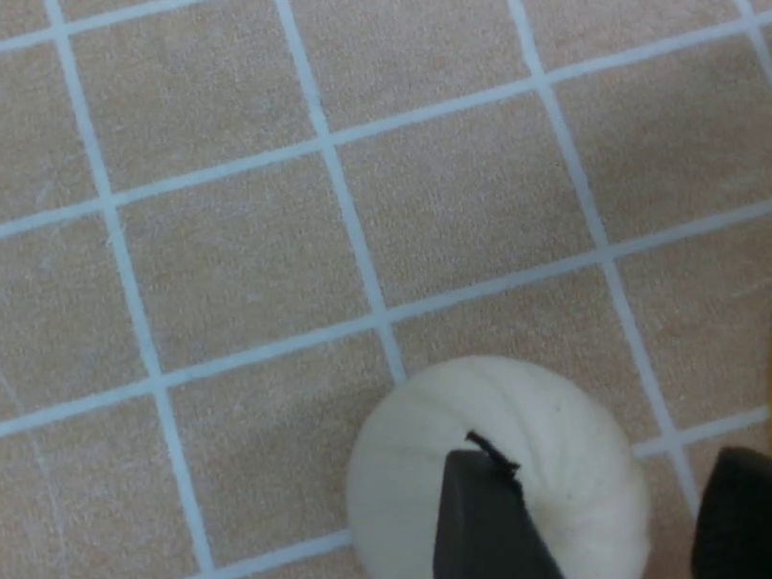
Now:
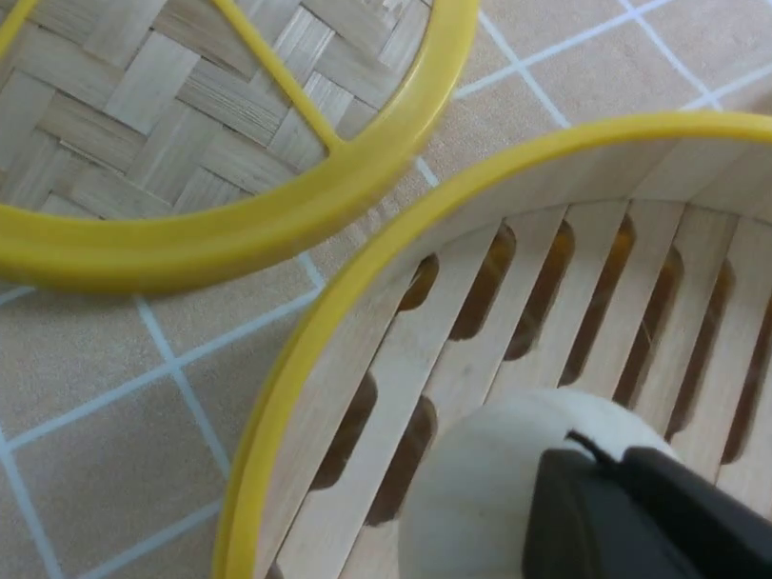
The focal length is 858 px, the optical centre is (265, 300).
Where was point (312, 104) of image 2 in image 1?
out of view
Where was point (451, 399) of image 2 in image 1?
out of view
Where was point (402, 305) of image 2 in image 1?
out of view
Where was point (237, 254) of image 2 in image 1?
out of view
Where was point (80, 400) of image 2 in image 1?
[641, 40]
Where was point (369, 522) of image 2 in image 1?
out of view
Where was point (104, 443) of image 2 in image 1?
[667, 96]
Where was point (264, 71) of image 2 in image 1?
out of view
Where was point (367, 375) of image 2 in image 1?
out of view
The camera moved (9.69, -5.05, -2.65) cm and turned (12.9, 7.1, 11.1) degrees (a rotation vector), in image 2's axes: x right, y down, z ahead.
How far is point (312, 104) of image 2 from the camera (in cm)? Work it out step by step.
Match in image 1: out of view, so can't triangulate
Estimated depth ~ 24.0 cm
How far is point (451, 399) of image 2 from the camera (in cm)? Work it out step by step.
Match in image 1: out of view, so can't triangulate
Estimated depth ~ 20.6 cm
